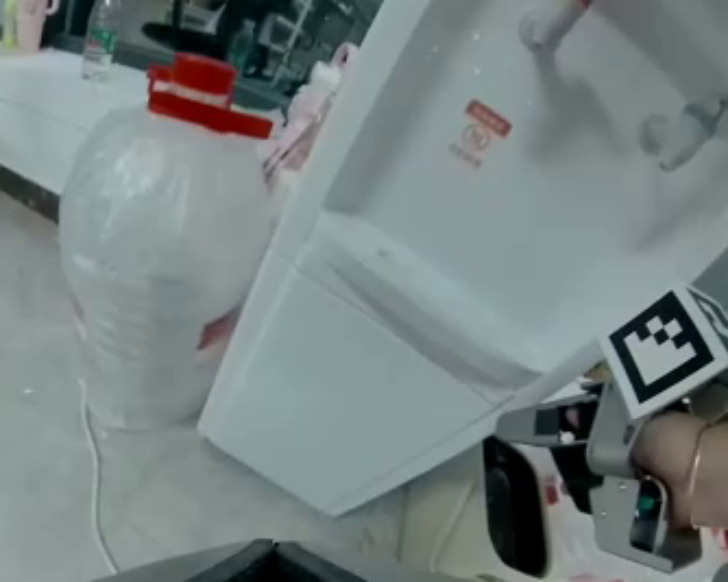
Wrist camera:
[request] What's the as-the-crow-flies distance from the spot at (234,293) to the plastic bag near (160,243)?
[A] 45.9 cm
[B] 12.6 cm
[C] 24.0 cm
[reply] [B]
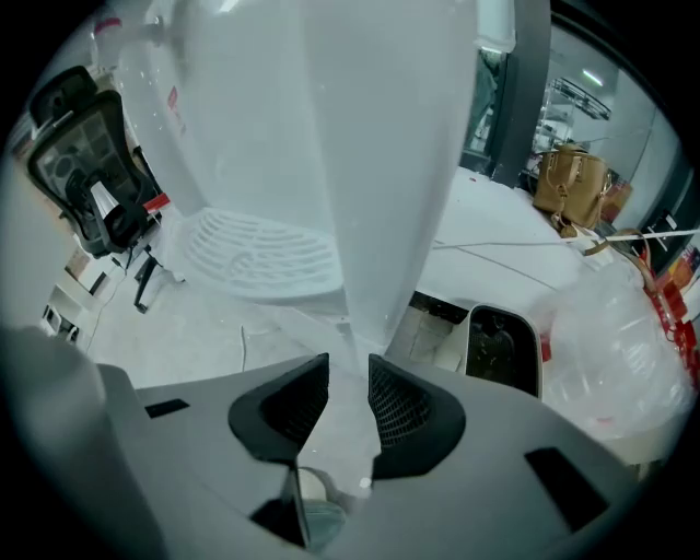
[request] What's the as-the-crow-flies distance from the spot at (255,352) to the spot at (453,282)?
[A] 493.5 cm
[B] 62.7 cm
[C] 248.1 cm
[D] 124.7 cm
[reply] [B]
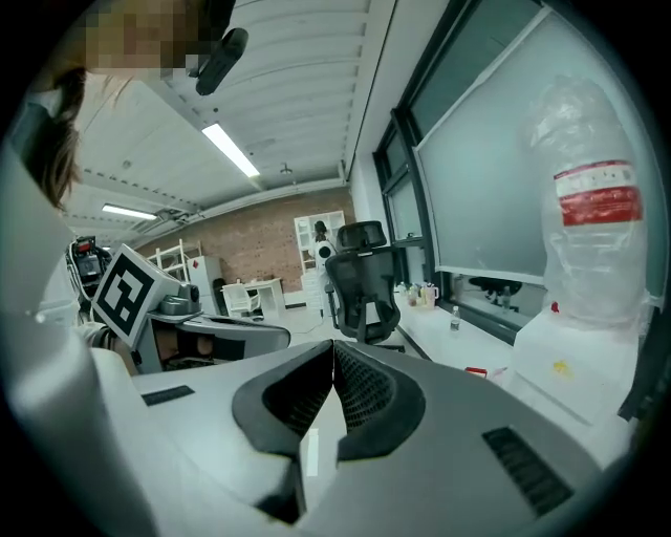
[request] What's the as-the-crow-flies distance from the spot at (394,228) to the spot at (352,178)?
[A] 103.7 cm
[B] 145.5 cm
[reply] [B]
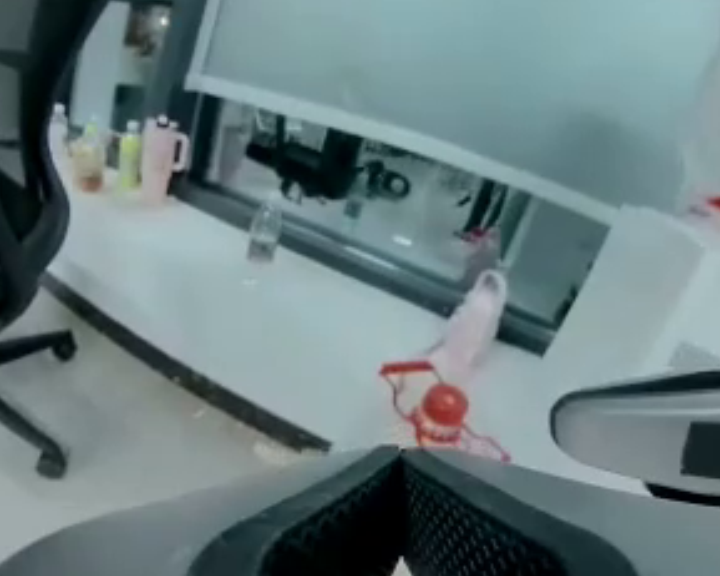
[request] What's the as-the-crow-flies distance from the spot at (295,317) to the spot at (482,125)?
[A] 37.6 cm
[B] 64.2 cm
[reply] [B]
